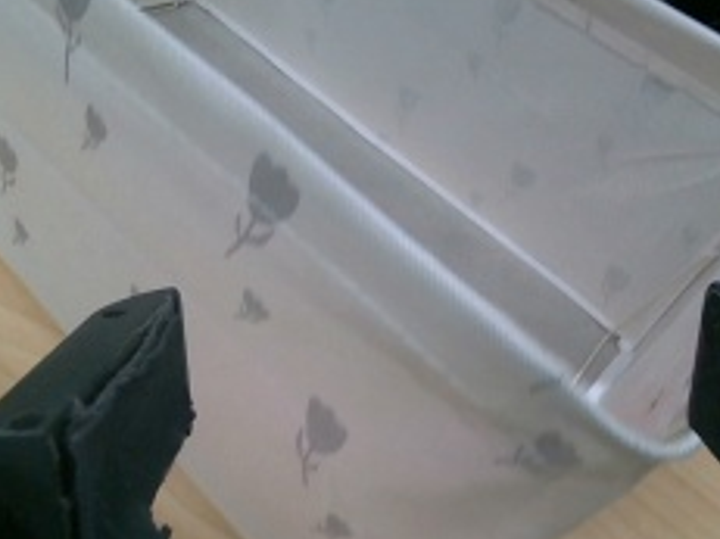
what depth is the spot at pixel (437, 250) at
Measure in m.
approx. 0.455 meters
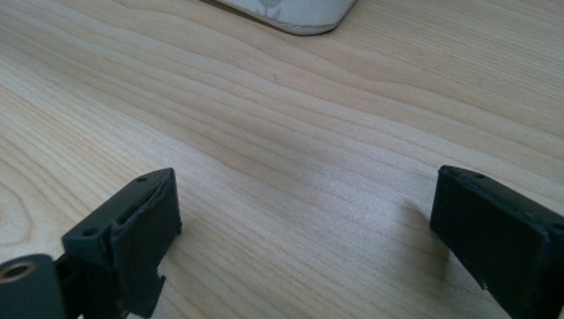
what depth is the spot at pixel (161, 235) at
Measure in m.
approx. 0.074 meters
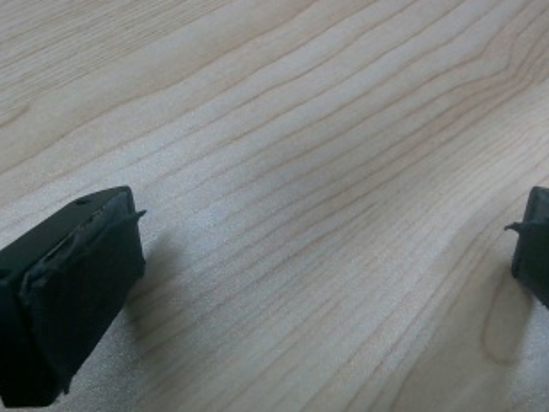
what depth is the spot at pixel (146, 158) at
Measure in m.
approx. 0.111 meters
